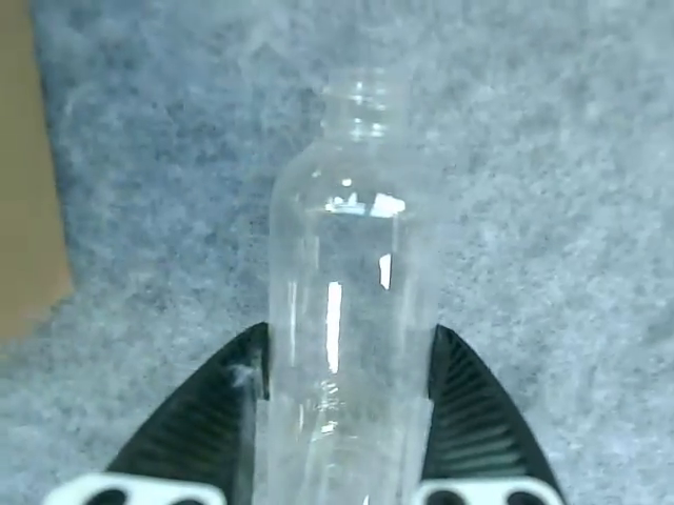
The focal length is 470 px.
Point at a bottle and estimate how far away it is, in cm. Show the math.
Position in the image: (352, 294)
Edge pixels: (270, 286), (432, 287)
Span in the image = √((432 − 270)² + (287 − 286)²) = 162 px
Real span ≈ 4.6 cm
Distance from the camera = focal length × real span / span in the image = 470 × 4.6 / 162 = 13.3 cm
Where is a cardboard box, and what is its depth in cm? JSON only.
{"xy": [34, 262], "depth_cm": 11.3}
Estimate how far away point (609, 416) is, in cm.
15.4
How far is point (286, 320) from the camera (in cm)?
13.2
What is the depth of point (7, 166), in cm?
10.2
